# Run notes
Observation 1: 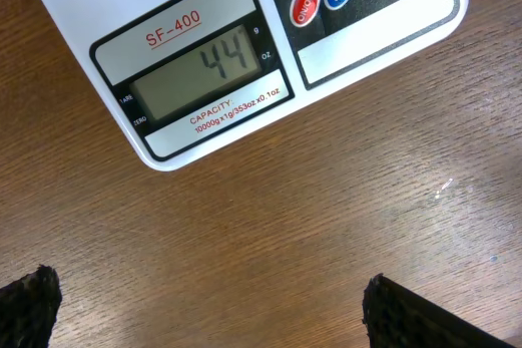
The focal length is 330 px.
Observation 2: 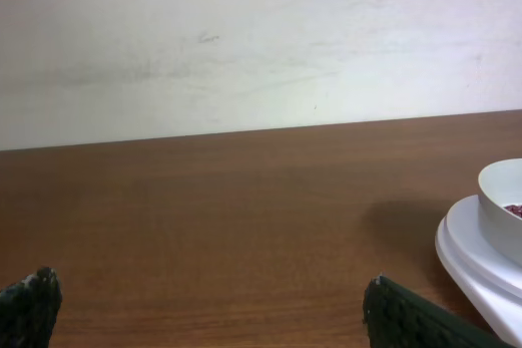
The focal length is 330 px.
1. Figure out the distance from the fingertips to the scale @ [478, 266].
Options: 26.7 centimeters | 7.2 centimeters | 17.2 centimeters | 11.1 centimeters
26.7 centimeters
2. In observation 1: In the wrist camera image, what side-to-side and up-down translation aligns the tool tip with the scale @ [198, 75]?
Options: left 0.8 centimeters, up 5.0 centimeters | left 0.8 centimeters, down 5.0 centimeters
left 0.8 centimeters, up 5.0 centimeters
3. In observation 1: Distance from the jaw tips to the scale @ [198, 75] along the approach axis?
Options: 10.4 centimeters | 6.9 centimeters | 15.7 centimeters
6.9 centimeters
